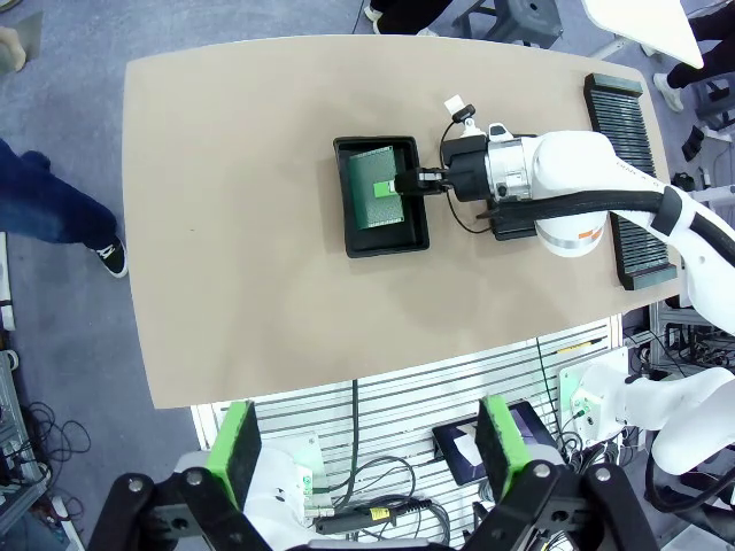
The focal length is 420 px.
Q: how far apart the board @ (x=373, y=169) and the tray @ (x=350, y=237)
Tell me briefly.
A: Around 4.4 in, point to point.
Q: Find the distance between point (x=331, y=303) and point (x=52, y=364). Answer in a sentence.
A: They're about 55.1 in apart.
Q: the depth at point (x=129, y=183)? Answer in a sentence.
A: Its depth is about 22.7 in.
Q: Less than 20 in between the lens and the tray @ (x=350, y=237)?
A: No.
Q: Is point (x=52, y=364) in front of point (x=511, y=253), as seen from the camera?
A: No.
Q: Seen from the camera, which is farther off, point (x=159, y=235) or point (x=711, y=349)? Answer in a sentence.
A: Point (x=711, y=349) lies farther out.
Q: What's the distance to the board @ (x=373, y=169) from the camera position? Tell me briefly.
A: Roughly 24.7 in.
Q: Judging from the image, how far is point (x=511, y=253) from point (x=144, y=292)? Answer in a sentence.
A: It's about 25.0 in.
